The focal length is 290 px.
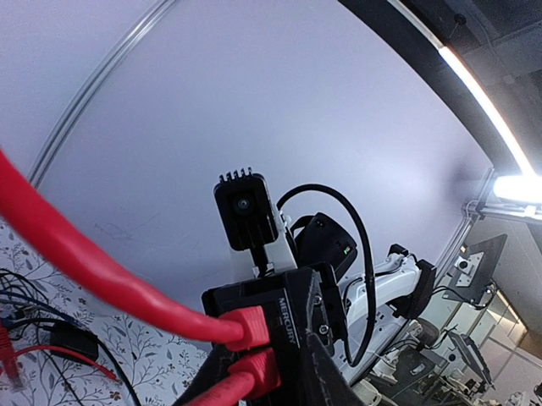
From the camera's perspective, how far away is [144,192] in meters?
0.615

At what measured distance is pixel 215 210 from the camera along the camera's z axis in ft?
2.112

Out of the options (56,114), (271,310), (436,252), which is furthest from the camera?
(436,252)

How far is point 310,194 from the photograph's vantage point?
2.213 feet

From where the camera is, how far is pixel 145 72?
59.4 centimetres

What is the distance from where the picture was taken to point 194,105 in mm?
620

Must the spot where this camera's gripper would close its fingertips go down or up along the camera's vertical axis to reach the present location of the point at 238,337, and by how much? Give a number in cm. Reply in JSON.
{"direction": "up", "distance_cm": 1.7}

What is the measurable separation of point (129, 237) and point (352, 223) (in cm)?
53.7

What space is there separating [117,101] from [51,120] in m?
0.170

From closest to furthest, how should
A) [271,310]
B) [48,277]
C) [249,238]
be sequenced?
[271,310], [249,238], [48,277]

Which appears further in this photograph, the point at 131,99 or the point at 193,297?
the point at 193,297

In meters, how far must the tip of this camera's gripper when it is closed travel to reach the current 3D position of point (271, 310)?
0.013

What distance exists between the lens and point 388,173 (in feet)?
2.322

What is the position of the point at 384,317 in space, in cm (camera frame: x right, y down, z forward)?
(21.1, 21.7, 46.8)

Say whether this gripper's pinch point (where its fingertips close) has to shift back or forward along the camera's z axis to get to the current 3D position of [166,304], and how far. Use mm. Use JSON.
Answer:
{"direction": "back", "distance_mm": 52}

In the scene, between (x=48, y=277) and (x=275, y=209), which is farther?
(x=48, y=277)

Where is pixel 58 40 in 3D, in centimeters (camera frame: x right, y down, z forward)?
(-47.7, -36.2, 46.7)

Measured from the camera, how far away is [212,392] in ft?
0.186

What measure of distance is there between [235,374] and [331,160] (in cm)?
65.2

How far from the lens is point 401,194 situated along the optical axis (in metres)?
0.718

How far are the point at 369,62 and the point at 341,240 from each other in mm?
614

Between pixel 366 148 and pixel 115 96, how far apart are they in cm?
62.7

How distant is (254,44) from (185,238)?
19.32 inches

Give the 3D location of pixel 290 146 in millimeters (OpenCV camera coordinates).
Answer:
(52, -122, 663)

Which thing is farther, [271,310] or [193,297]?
[193,297]

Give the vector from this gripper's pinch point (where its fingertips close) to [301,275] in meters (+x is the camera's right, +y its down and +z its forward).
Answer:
(0.021, -0.003, 0.086)

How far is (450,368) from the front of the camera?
8.528 feet
